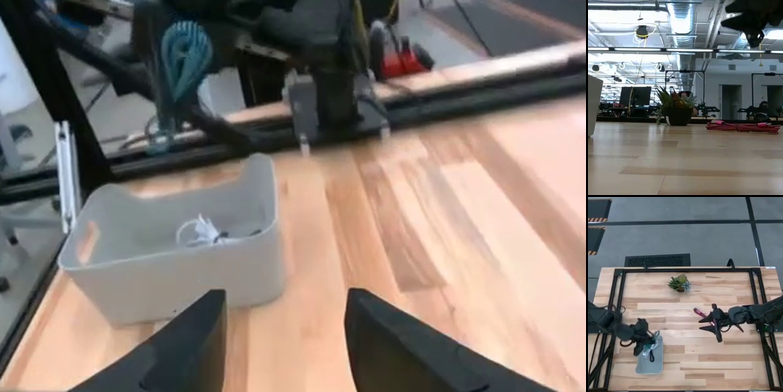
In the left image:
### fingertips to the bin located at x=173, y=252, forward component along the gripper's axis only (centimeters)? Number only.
23.5

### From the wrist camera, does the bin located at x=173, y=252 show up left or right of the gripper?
left

